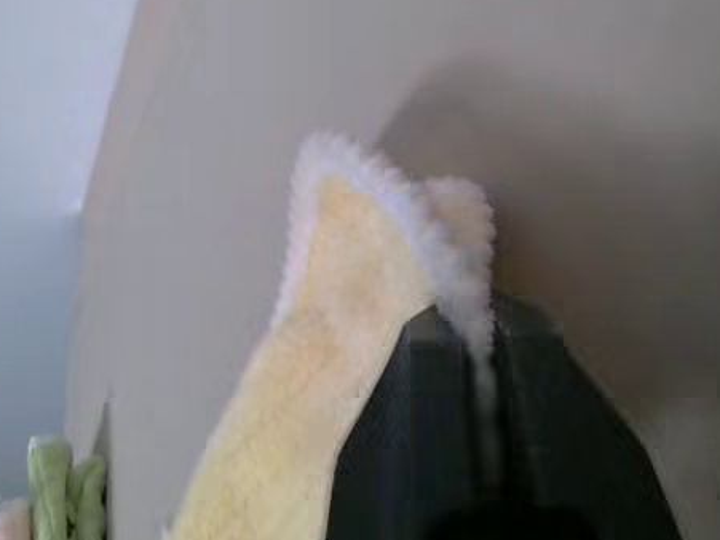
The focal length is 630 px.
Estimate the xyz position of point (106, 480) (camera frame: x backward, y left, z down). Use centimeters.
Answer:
(-50.4, 19.8, 16.4)

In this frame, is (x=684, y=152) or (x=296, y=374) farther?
(x=296, y=374)

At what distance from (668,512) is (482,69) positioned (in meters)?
0.098

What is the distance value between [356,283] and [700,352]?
0.068m

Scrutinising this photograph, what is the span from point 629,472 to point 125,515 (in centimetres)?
43.6

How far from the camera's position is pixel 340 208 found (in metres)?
0.136

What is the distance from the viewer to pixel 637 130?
0.094 m

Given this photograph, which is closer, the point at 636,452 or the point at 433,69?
the point at 636,452

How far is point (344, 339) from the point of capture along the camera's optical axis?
0.444ft

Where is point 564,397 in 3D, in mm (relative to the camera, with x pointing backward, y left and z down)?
(-67, -22, 14)

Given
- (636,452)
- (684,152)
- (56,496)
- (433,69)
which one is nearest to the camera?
(636,452)

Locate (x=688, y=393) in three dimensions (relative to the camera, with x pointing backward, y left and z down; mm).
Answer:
(-83, -45, 17)

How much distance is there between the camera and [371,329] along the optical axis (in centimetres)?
12.6

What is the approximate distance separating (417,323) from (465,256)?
20 millimetres

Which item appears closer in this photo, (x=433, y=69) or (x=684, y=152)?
(x=684, y=152)

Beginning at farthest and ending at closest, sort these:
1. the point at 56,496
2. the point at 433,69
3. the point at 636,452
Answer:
the point at 56,496, the point at 433,69, the point at 636,452

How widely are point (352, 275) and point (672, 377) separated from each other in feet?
0.220

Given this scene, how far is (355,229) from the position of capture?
0.132 meters

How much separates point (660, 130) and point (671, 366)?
35 millimetres

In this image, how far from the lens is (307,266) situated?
149mm

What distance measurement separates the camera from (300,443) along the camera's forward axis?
151 millimetres

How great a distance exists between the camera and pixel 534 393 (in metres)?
0.067

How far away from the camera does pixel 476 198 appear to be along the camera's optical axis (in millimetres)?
115
